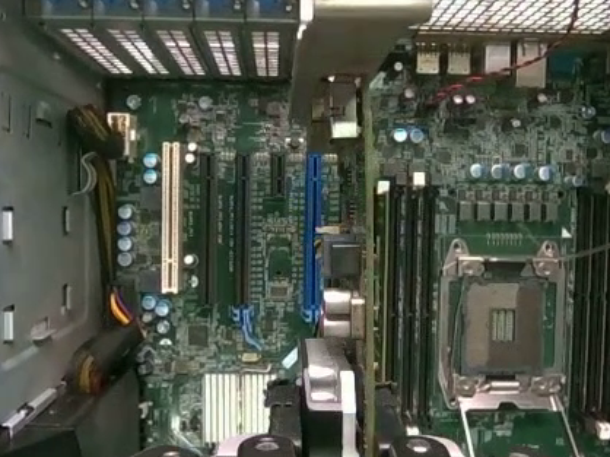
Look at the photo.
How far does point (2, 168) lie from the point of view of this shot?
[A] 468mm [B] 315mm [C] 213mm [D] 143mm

[C] 213mm

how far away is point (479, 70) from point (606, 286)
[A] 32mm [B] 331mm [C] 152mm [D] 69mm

[C] 152mm

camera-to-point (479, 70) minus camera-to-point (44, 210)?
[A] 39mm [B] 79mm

[B] 79mm

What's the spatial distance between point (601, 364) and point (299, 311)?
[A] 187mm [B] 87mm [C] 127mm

[A] 187mm

